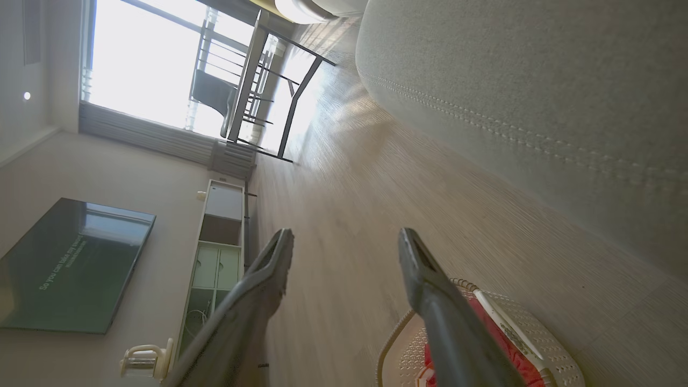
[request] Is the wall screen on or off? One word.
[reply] On
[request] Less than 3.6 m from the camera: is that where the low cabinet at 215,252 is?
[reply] yes
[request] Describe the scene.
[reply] This is a sideways view of a bright living room with a pale wood-look floor, a light grey upholstered piece of furniture, and a wall-mounted screen above a low cabinet. A table with dark metal legs stands by a large bright window. Two gripper fingers reach into view, near a basket holding something red.
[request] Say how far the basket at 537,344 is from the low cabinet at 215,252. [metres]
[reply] 2.08 m
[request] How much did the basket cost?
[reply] I can't tell its price from a photo.
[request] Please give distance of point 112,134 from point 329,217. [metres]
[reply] 3.80 m
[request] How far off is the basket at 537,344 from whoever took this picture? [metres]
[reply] 0.31 m
